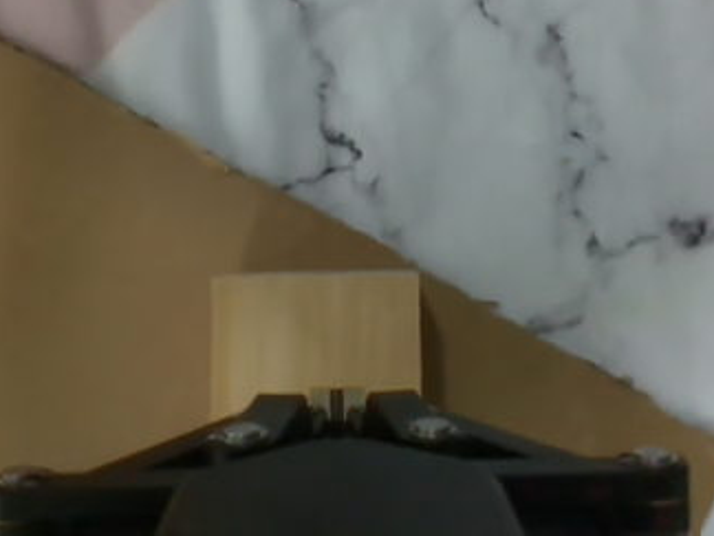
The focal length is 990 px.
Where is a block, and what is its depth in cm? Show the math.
Position in the image: (316, 327)
Endpoints: (212, 346), (419, 340)
Size in pixels = sqrt((419 - 212)^2 + (346 - 340)^2) = 207 px
Real size: about 5.9 cm
Depth = focal length * real size / size in pixels = 990 * 5.9 / 207 = 28.2 cm
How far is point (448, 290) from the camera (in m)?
0.342
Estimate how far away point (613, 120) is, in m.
0.348
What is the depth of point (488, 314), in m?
0.341
